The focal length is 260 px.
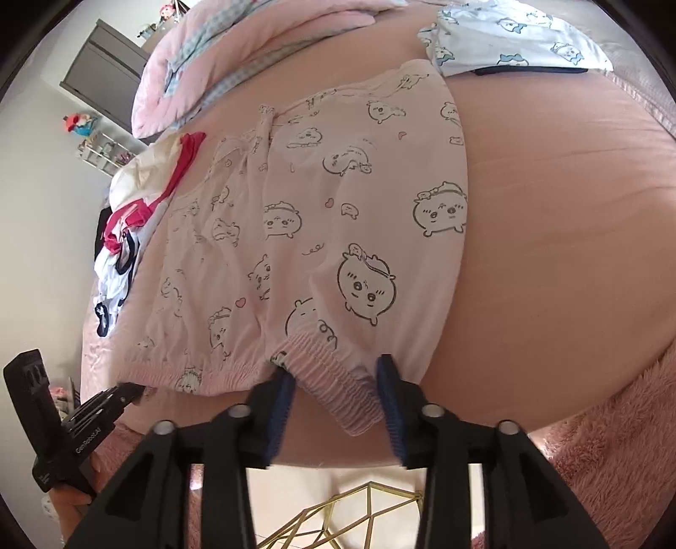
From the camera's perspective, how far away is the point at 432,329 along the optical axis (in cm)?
14.2

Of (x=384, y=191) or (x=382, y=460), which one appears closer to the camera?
(x=382, y=460)

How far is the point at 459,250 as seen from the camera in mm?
150

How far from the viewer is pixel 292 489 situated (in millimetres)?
592

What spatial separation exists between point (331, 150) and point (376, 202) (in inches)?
3.61

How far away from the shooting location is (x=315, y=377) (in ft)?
0.399

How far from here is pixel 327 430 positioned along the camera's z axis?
0.160 meters

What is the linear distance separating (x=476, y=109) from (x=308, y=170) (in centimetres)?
18.3

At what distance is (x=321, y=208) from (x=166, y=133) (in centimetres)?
95.4

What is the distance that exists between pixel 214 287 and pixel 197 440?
20.0 cm

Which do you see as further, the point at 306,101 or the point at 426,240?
the point at 306,101

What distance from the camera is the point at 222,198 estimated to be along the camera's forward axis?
0.998 feet

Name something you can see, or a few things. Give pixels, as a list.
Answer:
- folded white garment [515, 38]

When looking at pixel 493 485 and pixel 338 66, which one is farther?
pixel 338 66

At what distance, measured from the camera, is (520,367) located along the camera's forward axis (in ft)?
0.386

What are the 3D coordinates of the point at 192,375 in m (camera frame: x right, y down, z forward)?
(-0.140, 0.085, 0.216)

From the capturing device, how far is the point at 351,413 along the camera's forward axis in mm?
127

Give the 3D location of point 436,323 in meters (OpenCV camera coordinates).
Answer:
(0.058, 0.021, 0.142)
